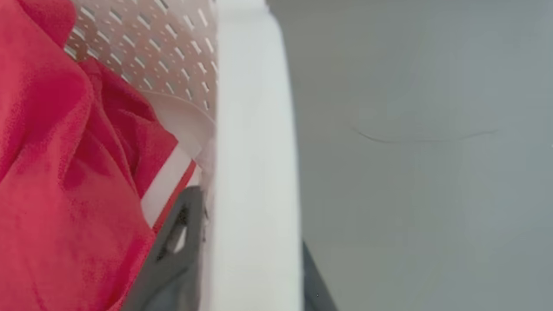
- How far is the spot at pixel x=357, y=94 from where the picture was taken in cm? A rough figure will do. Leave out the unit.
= 20
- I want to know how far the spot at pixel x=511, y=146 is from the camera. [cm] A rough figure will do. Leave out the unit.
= 20
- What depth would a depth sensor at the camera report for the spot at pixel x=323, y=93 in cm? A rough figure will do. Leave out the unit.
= 20
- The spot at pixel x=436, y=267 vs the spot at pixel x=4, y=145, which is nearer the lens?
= spot at pixel x=4, y=145
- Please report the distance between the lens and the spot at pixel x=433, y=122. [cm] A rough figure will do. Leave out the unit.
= 20
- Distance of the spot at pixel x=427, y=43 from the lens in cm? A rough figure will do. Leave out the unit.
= 20
